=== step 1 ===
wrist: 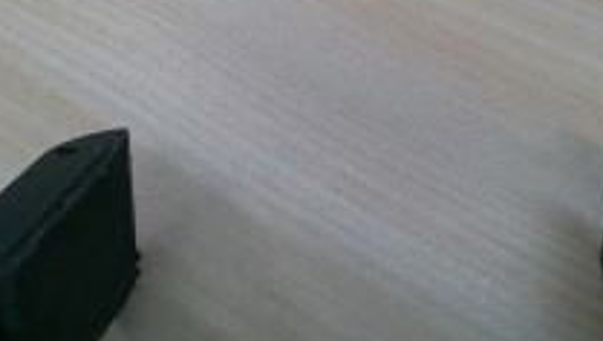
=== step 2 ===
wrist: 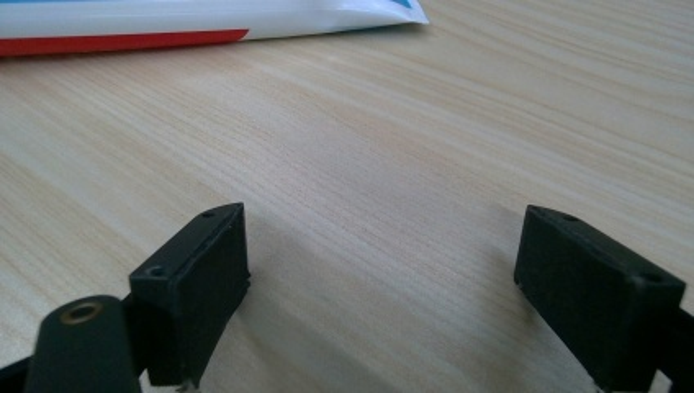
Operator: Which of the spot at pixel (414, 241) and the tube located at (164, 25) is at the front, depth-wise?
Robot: The spot at pixel (414, 241).
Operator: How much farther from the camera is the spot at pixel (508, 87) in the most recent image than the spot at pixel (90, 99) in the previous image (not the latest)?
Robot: 0.02 m.
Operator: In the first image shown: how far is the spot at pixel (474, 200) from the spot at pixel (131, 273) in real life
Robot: 0.06 m.
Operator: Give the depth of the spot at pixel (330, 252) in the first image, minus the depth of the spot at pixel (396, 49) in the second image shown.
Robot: -0.05 m.
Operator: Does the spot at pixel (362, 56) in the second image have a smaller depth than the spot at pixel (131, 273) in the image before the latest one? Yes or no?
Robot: No.
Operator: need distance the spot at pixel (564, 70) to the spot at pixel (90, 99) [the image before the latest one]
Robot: 0.09 m.
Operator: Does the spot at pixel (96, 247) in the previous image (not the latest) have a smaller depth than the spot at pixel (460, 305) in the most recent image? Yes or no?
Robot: Yes.
